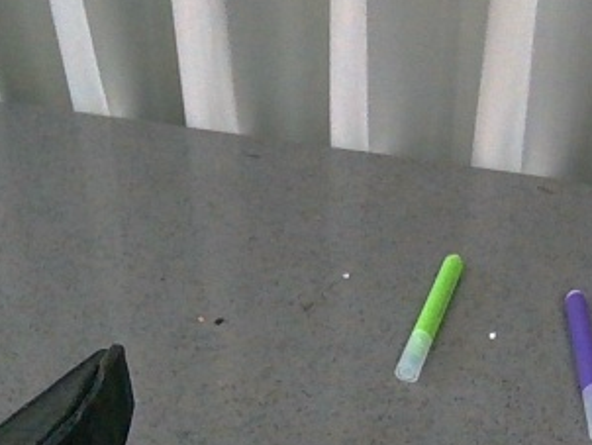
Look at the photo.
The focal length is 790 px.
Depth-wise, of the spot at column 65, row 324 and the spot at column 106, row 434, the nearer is the spot at column 106, row 434.
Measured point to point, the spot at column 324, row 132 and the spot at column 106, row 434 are 71cm apart.
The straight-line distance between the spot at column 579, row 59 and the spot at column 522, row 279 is 21cm.
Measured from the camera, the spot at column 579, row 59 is 66cm away.
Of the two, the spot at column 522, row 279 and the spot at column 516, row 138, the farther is the spot at column 516, row 138.
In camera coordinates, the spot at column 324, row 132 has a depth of 79cm.
